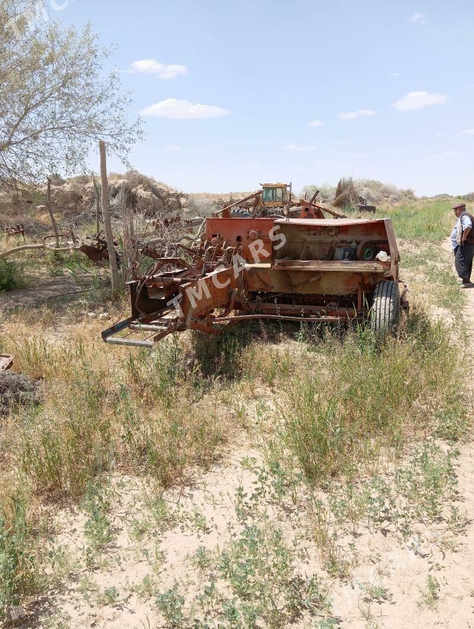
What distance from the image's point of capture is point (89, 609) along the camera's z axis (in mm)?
2531

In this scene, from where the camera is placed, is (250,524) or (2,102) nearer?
(250,524)

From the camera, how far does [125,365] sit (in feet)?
17.7

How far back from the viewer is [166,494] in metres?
3.44

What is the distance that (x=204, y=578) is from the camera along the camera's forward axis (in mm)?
2670

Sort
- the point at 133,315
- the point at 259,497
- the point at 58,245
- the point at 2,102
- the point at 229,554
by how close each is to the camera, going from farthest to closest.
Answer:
the point at 58,245, the point at 2,102, the point at 133,315, the point at 259,497, the point at 229,554

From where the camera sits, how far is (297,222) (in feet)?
20.4

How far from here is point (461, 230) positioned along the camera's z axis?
9.81 m

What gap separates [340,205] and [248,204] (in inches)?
975

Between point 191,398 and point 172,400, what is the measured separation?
0.69 ft

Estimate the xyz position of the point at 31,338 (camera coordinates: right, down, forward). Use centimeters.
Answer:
(-293, 34, 683)

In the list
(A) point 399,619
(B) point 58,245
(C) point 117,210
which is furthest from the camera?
(C) point 117,210

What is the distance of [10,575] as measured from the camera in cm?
253

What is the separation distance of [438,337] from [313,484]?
9.88 ft

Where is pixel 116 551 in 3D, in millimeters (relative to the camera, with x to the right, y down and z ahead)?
(-732, 1441, 2918)

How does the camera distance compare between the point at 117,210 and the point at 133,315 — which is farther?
the point at 117,210

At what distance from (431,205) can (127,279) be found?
128ft

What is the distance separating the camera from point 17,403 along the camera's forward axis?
15.5 ft

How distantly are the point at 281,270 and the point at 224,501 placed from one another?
369 cm

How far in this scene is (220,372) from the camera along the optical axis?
553 cm

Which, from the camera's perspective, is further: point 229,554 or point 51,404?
point 51,404

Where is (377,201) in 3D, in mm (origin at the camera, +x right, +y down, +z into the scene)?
(12572, -10137, 42938)

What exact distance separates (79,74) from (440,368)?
9366 millimetres
